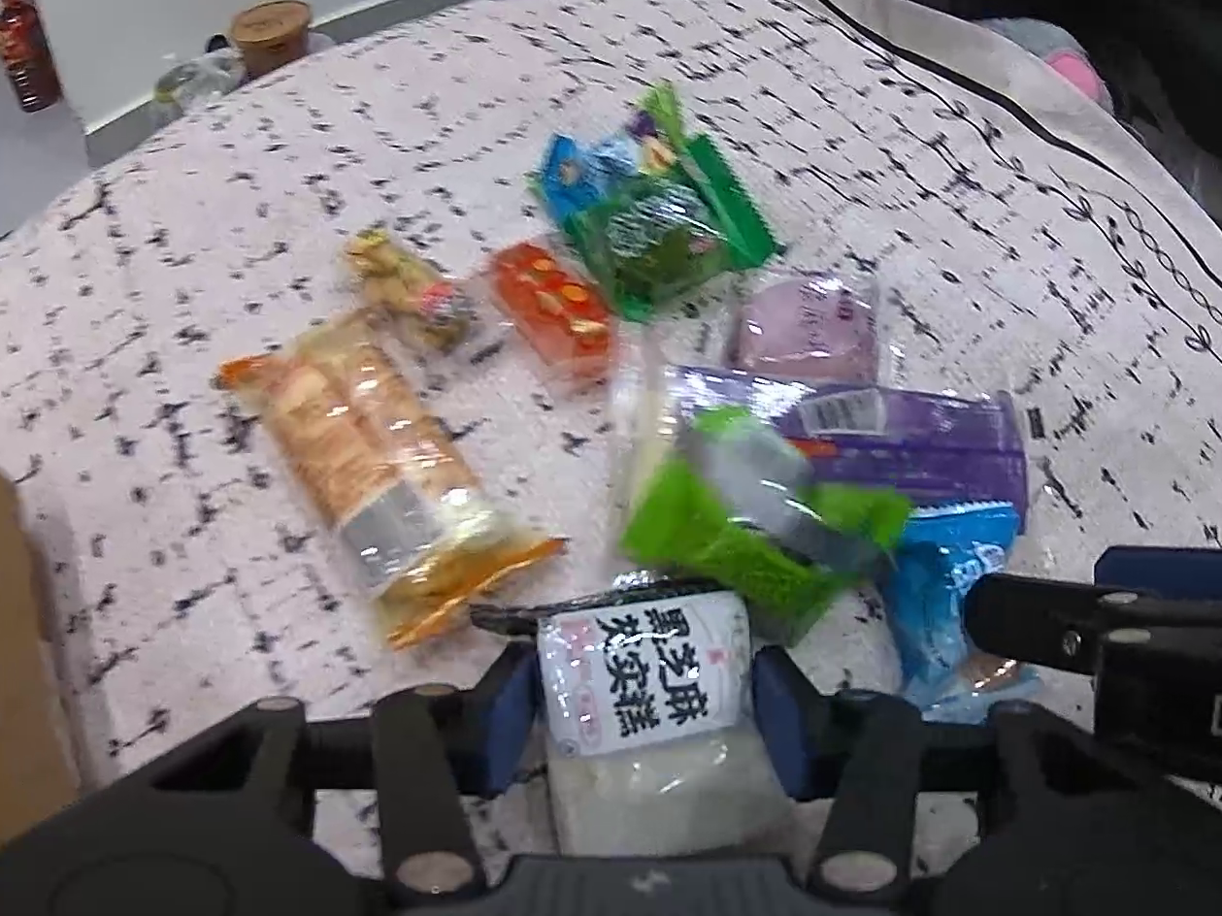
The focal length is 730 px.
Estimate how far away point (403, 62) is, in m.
0.275
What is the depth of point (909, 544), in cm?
17.4
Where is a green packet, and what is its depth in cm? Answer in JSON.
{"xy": [685, 522], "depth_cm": 15.6}
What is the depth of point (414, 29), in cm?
29.0
